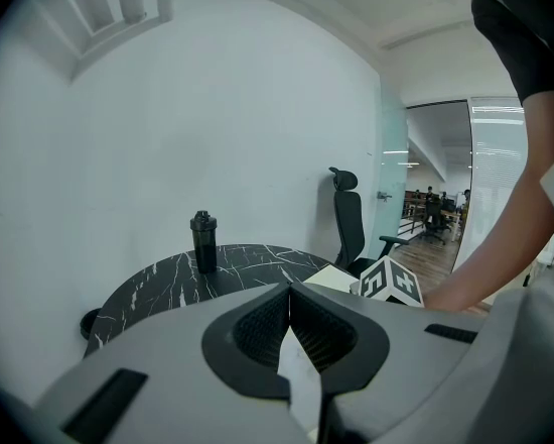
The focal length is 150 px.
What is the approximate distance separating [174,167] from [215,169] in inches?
8.00

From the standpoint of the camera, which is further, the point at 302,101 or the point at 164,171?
the point at 302,101

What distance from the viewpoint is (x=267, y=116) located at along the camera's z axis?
2.527 feet

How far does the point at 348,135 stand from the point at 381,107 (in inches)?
26.51

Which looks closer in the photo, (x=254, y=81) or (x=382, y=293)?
(x=382, y=293)

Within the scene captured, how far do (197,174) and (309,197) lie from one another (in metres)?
0.707

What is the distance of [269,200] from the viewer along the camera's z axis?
36.00 inches

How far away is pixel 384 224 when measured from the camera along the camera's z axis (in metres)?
1.412

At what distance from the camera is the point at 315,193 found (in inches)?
40.88

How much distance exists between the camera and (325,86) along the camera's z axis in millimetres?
842

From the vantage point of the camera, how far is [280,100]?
0.767 meters

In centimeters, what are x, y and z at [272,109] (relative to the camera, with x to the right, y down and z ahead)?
(-3.9, -66.1, 76.8)

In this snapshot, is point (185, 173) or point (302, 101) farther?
point (302, 101)

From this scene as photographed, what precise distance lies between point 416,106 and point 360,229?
1.850 meters

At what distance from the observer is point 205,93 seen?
23.95 inches

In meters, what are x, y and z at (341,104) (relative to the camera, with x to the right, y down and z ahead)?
(0.492, -0.921, 0.931)

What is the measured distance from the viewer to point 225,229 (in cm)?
85.1

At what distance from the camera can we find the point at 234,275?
1.697 ft

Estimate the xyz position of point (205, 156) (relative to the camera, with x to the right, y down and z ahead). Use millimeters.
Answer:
(-369, -328, 712)

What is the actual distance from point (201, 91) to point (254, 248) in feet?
2.807

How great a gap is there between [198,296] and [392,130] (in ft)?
6.760

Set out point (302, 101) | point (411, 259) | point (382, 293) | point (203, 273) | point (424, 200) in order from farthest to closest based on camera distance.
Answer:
point (424, 200) > point (411, 259) > point (302, 101) > point (203, 273) > point (382, 293)

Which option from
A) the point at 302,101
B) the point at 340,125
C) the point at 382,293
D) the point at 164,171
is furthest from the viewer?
the point at 340,125
